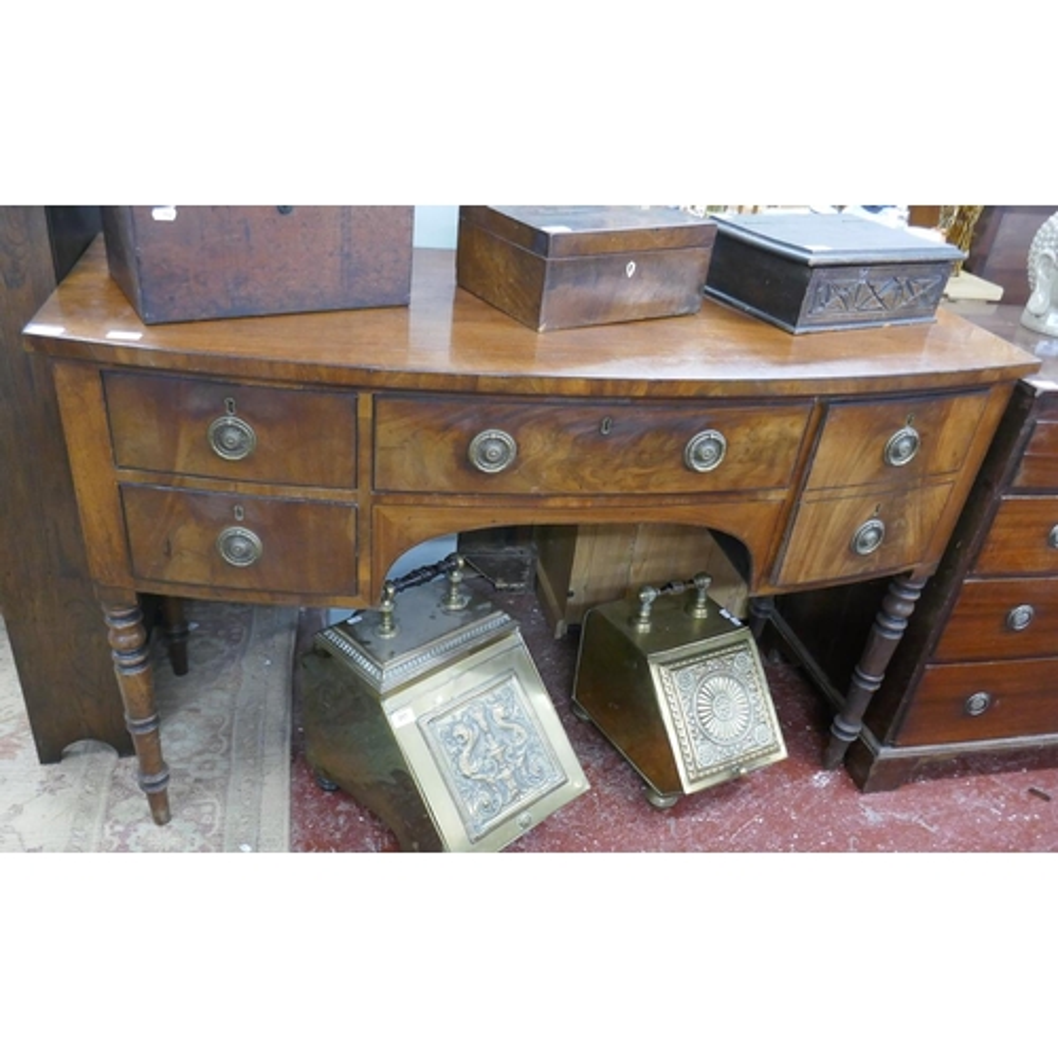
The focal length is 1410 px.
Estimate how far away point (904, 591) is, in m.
2.486
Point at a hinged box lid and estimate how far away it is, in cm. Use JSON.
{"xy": [834, 240], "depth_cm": 226.3}
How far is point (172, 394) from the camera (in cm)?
196.9
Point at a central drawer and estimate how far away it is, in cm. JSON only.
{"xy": [582, 447], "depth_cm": 207.6}
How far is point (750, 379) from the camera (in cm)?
204.5
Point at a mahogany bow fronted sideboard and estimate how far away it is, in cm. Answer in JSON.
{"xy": [500, 447], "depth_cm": 205.1}
